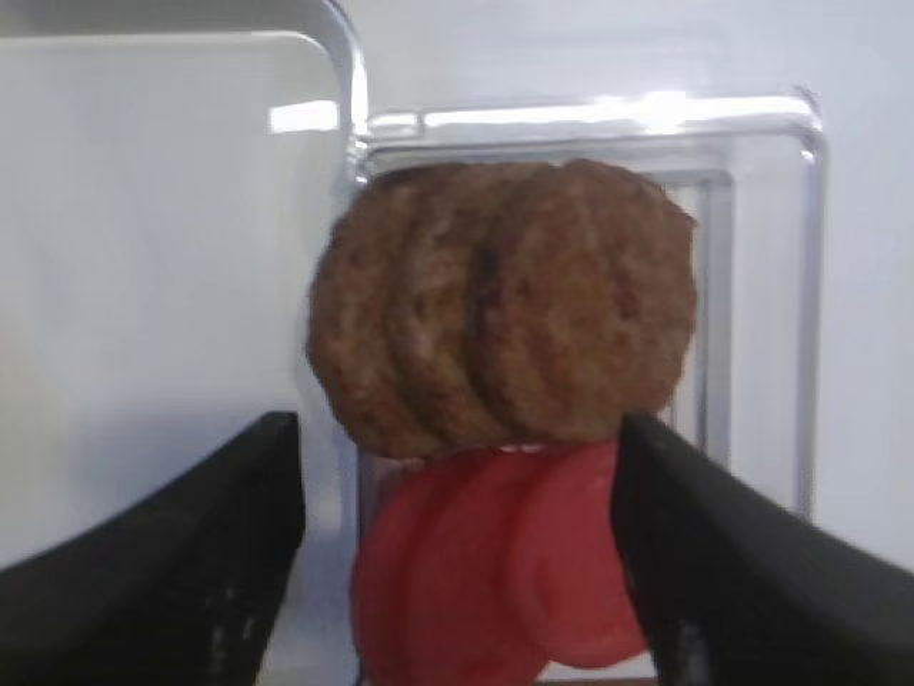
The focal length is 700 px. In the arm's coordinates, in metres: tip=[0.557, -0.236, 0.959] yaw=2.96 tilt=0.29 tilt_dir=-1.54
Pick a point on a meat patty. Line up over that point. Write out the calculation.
Meat patty: at (347, 350)
Spot straight below the gripper: (472, 389)
Offset right in the image ≈ -0.033 m
Offset up in the image ≈ 0.011 m
Image right, in the arm's axes = (cos(yaw), sin(yaw)) = (cos(2.96), sin(2.96)) = (-0.984, 0.181)
Image up, in the arm's axes = (-sin(yaw), cos(yaw)) = (-0.181, -0.984)
Move = offset right × image right + offset up × image up = -0.033 × (-0.984, 0.181) + 0.011 × (-0.181, -0.984) = (0.030, -0.017) m
Goal = tip + move = (0.557, -0.236) + (0.030, -0.017) = (0.587, -0.253) m
Length of the move = √(0.030² + (-0.017)²) = 0.034 m
Lined up before the move (within 0.02 m)? 0.034 ≥ 0.02, so no
